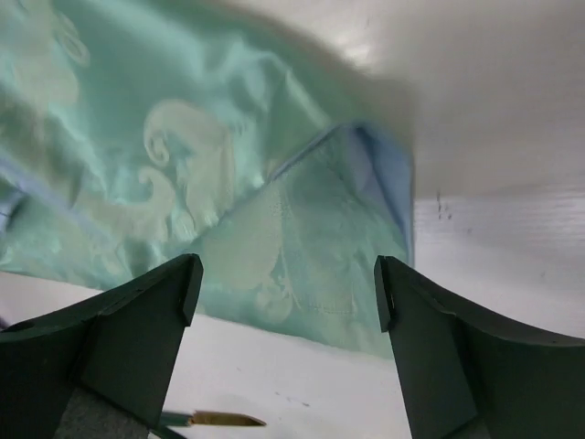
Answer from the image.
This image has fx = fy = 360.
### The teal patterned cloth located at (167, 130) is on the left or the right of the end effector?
left

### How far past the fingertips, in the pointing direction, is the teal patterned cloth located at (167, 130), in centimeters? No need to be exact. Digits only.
8

